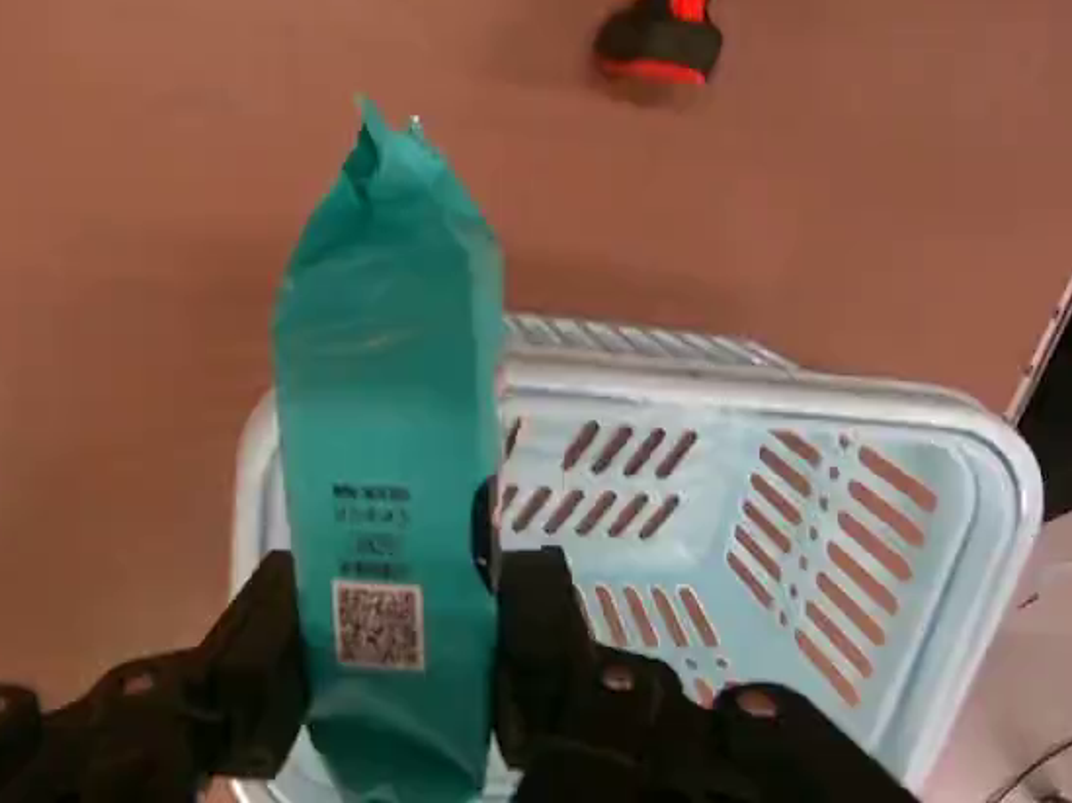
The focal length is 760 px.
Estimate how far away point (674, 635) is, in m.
0.469
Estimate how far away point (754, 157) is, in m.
0.425
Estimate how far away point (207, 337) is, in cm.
42.4
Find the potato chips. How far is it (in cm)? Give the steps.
Pixel: (385, 471)
Edges: (280, 452), (498, 452)
Size in pixels = 498 - 280 = 218 px
Physical size ≈ 3.0 cm
Distance from the camera = focal length · physical size / size in pixels = 760 · 3.0 / 218 = 10.5 cm
